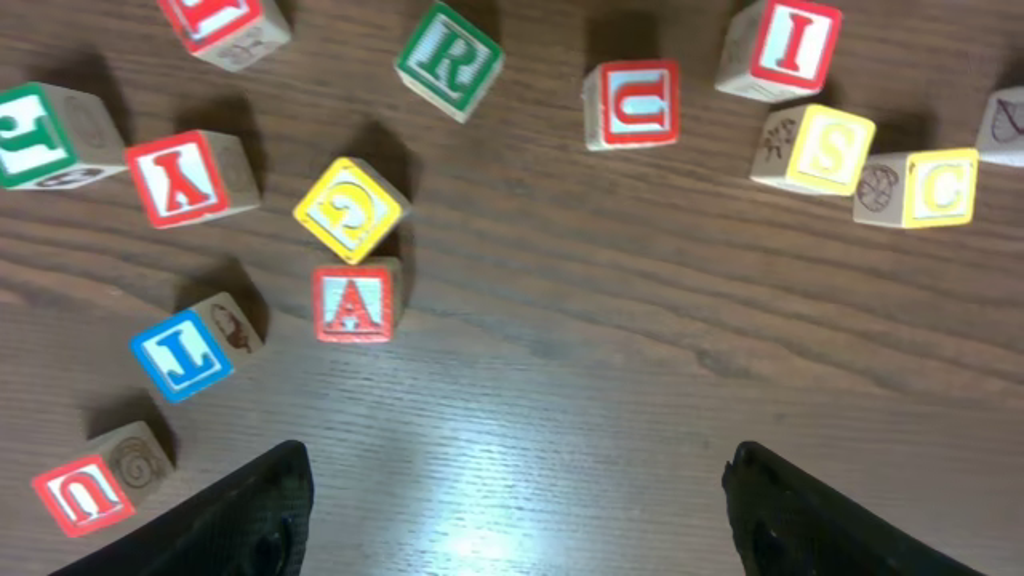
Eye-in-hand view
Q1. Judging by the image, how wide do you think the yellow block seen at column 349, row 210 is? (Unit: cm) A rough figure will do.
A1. 3

